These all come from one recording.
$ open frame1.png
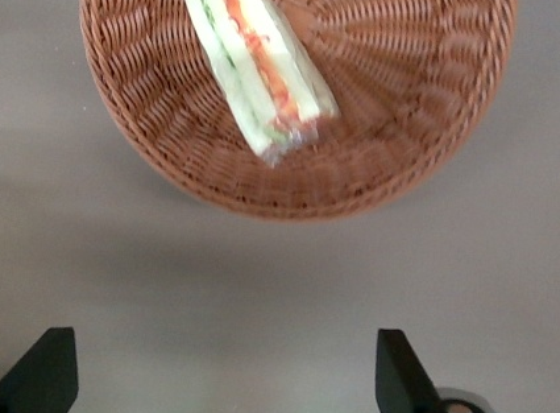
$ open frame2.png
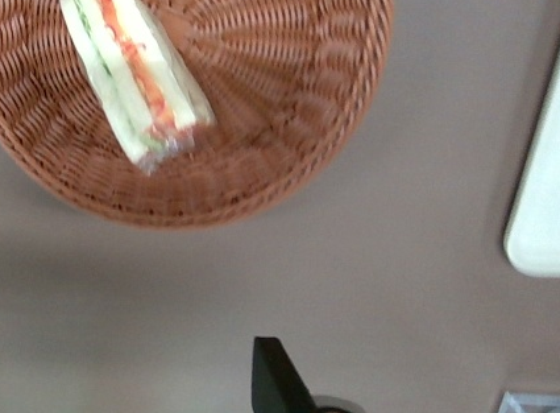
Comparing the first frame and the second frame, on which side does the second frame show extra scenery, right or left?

right

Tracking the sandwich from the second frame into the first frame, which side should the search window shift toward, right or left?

right

